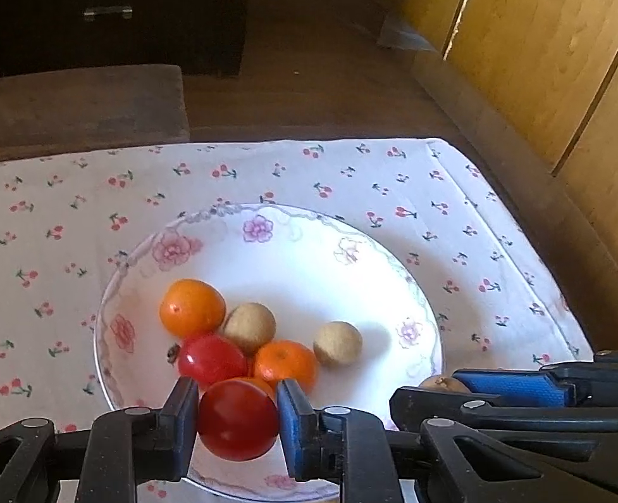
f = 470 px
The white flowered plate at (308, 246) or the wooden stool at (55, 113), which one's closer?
The white flowered plate.

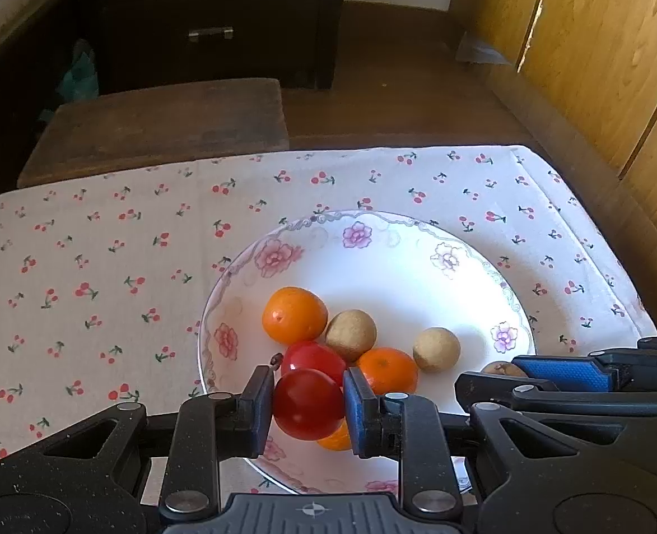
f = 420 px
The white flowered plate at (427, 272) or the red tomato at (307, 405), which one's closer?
The red tomato.

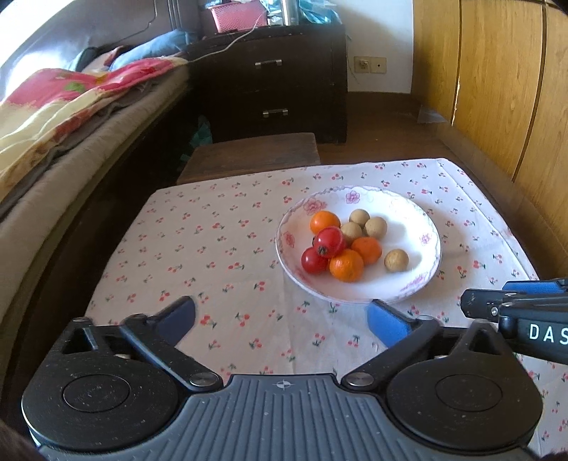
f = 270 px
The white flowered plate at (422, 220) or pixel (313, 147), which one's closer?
The white flowered plate at (422, 220).

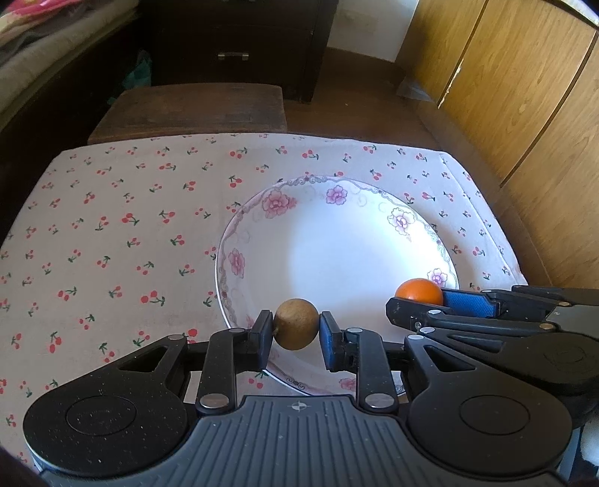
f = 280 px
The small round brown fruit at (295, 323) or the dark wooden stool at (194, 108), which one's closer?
The small round brown fruit.

